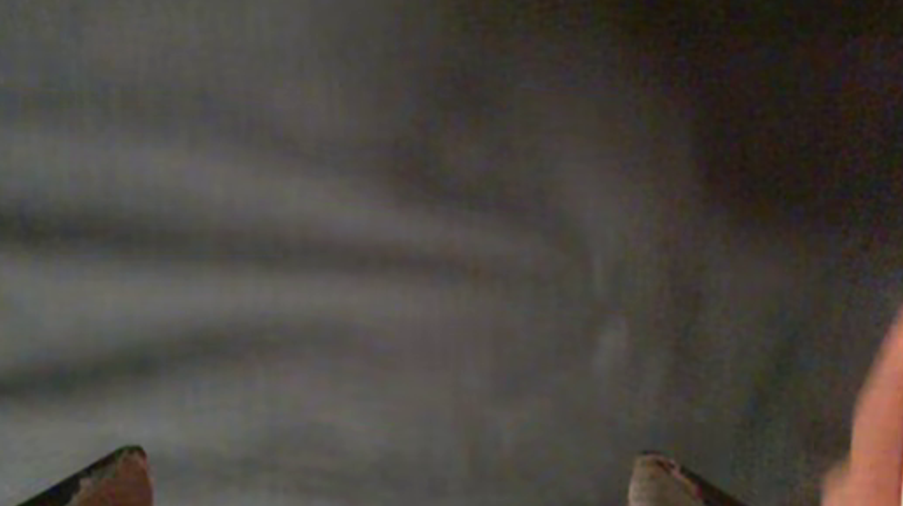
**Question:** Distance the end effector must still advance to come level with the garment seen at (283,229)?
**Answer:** 82mm

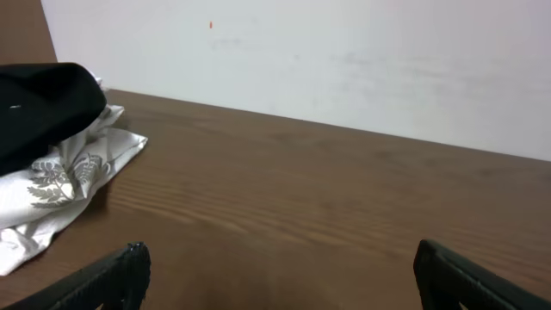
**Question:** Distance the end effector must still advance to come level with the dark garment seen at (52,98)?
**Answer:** 209mm

